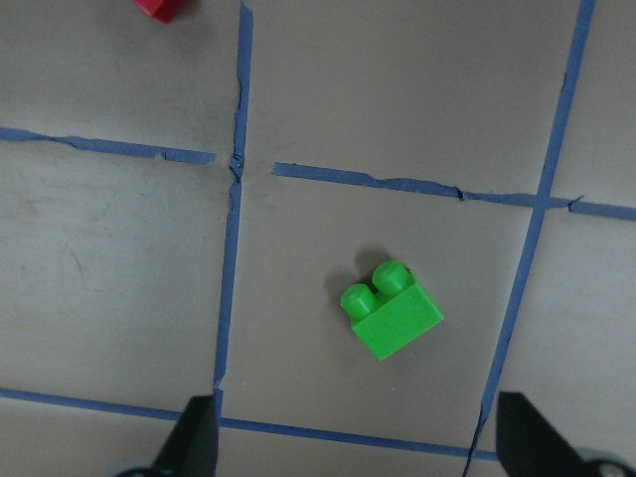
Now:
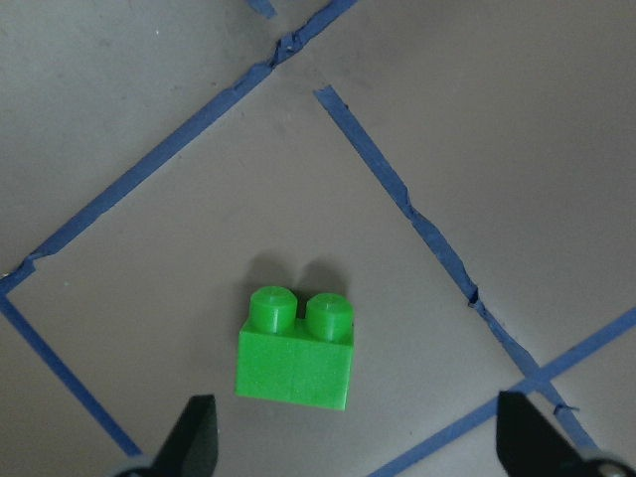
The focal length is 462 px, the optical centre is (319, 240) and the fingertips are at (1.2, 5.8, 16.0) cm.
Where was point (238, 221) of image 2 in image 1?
[298, 272]
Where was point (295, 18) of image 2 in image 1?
[227, 147]
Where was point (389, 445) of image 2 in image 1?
[493, 313]
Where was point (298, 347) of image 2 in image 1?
[388, 308]
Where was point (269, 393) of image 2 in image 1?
[396, 345]
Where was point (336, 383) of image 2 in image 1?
[425, 308]
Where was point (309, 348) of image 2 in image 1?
[394, 303]
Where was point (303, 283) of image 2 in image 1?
[362, 272]
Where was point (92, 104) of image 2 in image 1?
[173, 284]
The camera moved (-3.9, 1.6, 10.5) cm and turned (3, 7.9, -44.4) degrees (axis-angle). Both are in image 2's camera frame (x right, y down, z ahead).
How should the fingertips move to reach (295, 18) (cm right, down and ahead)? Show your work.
Match in image 1: (227, 147)
Lens distortion: small
Corrected for the turn = (227, 147) rotated by (-3, -7.9, 44.4) degrees = (252, 106)
Disparity in y = 106 − 18 = 88 px
Pixels from centre = 106 − 240 = -134 px
Depth = (focal length × move down − pixels from centre × move ahead) ÷ disparity = (462 × 1.6 − (-134) × 10.5) ÷ 88 = (739.2 − (-1407)) ÷ 88 = 2146.2 ÷ 88 = 24.4 cm
Right of the camera = (x − centre x) × depth ÷ focal length = (295 − 319) × 24.4 ÷ 462 = -1.3 cm
Down from the camera = (y − centre y) × depth ÷ focal length = (18 − 240) × 24.4 ÷ 462 = -11.7 cm
Offset = (right, down, depth) − fingertips = (-1.3, -11.7, 24.4) − (1.2, 5.8, 16.0) = (-2.5, -17.5, 8.4) cm
Between the fingers? no
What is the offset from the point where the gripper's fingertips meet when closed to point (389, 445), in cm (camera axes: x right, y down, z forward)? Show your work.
Match in image 1: (493, 313)
Lens distortion: small
Corrected for the turn = (493, 313) rotated by (-3, -7.9, 44.4) degrees = (325, 410)
Disparity in x = 325 − 389 = -64 px
Pixels from centre = 325 − 319 = 6 px
Depth = (focal length × move right − pixels from centre × move ahead) ÷ disparity = (462 × (-3.9) − 6 × 10.5) ÷ (-64) = (-1801.8 − 63) ÷ (-64) = -1864.8 ÷ (-64) = 29.1 cm
Right of the camera = (x − centre x) × depth ÷ focal length = (389 − 319) × 29.1 ÷ 462 = 4.4 cm
Down from the camera = (y − centre y) × depth ÷ focal length = (445 − 240) × 29.1 ÷ 462 = 12.9 cm
Offset = (right, down, depth) − fingertips = (4.4, 12.9, 29.1) − (1.2, 5.8, 16.0) = (3.2, 7.1, 13.1) cm
Between the fingers? no
